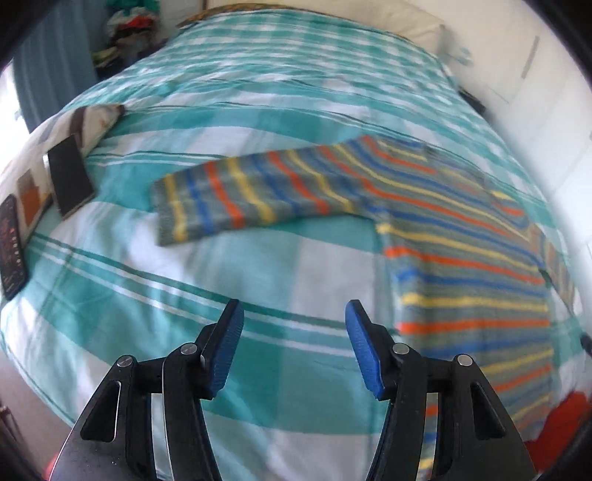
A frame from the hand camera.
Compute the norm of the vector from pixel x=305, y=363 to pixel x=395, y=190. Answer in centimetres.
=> 23.4
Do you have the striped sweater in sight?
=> Yes.
